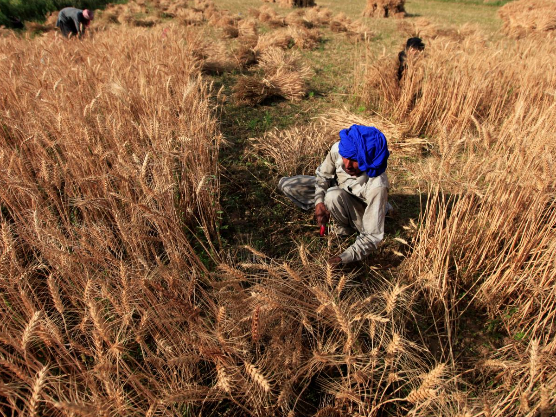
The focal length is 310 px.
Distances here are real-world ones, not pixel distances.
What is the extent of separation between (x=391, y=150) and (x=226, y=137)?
2.01 meters

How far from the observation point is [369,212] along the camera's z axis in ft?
6.75

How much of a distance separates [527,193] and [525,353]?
85 cm

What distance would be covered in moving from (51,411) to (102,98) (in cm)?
263

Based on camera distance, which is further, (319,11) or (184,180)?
(319,11)

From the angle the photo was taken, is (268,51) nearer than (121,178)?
No

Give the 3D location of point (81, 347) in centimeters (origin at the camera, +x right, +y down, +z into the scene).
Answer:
(-75, 54, 127)

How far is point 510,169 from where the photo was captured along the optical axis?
185 centimetres

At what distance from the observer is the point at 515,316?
1702 mm

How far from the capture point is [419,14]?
13659 millimetres

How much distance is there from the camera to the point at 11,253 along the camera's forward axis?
4.82 ft

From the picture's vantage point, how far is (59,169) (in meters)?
2.36

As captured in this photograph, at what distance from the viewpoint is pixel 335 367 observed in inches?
63.3

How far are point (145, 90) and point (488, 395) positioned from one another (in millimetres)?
3394

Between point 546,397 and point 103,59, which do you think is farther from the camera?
point 103,59

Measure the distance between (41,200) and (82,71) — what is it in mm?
2087

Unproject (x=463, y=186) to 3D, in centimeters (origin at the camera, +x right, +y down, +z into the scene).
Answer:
(108, -13, 169)

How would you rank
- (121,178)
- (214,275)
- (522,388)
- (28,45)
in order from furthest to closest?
(28,45), (121,178), (214,275), (522,388)

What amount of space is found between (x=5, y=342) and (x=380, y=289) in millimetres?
1715

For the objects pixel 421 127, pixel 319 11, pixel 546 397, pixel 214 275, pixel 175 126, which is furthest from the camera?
pixel 319 11

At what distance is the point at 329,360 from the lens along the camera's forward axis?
4.26ft

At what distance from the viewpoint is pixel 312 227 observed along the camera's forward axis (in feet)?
8.40

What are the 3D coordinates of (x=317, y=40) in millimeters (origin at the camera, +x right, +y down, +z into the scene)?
(1076, -4458, 8013)
